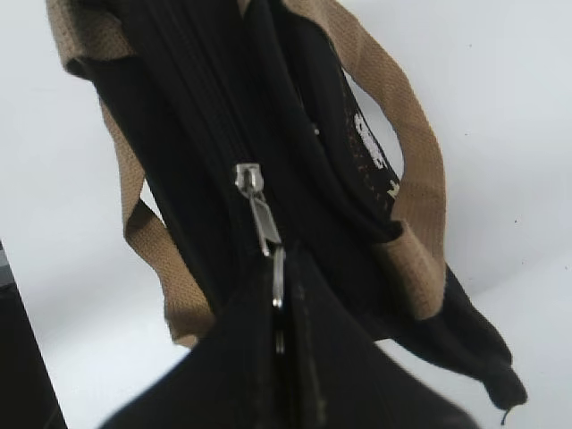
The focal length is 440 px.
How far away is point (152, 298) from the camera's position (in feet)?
1.132

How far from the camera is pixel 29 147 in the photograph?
369 mm

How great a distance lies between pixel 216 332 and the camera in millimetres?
81

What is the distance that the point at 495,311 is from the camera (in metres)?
0.313

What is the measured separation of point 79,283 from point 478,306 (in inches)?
12.04

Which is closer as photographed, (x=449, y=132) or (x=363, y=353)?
(x=363, y=353)

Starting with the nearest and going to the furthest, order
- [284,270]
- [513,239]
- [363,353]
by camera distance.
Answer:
[363,353], [284,270], [513,239]

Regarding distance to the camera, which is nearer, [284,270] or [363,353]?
[363,353]

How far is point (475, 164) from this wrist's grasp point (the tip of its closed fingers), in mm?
250

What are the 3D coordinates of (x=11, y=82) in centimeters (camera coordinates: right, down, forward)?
(-23.6, -9.9, 37.7)

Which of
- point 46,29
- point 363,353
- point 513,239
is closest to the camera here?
point 363,353

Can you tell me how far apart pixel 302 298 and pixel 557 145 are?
0.986 feet

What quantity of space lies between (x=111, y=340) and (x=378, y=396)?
0.334 m

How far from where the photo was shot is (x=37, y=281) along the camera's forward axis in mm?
359

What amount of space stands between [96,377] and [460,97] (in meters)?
0.352

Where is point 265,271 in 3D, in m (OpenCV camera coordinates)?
(-0.005, 0.017, 0.105)

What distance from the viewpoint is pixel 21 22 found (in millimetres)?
382

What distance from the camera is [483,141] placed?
32.4 cm

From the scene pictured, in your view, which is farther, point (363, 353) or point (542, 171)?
point (542, 171)

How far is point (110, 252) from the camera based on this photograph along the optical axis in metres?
0.352

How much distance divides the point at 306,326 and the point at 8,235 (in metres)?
0.367

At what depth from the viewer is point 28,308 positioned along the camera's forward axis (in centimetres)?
35.8

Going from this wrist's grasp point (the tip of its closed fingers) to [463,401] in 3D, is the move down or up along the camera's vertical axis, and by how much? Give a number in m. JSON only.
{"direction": "down", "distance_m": 0.118}

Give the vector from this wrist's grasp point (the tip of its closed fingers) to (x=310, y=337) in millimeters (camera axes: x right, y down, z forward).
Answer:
(5, -1, -42)

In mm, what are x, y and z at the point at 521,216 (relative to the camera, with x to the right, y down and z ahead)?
(167, 13, 316)

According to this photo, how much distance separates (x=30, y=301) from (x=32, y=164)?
0.367ft

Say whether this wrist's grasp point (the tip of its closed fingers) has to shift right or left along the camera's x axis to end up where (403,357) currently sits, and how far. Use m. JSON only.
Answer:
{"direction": "right", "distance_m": 0.085}
